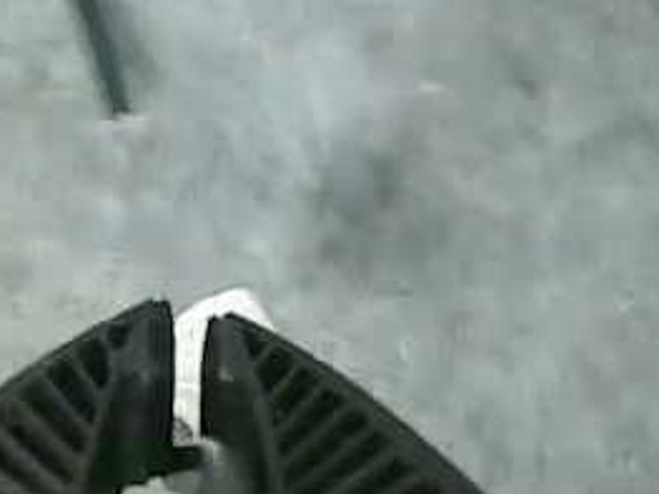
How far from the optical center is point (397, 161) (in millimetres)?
222

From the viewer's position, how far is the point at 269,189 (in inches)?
8.75

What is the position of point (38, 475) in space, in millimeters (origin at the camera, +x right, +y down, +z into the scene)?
(-26, 20, 101)

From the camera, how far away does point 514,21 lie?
21.8cm

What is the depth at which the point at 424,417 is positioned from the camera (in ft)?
0.766

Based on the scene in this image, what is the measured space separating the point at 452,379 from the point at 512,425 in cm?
1.5

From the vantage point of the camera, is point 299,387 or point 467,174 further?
point 467,174

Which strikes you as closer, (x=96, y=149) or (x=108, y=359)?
(x=108, y=359)

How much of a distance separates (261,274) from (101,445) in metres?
0.118

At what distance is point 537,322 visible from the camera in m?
0.230

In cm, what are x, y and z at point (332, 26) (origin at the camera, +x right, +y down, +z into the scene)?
(0.1, -4.2, 21.6)

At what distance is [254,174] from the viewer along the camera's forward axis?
0.221 m

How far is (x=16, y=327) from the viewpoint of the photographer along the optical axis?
226 mm

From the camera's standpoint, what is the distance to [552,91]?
8.70 inches

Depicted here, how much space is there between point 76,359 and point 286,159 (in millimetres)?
110

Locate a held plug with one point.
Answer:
(189, 367)

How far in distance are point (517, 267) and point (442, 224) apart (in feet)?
0.056
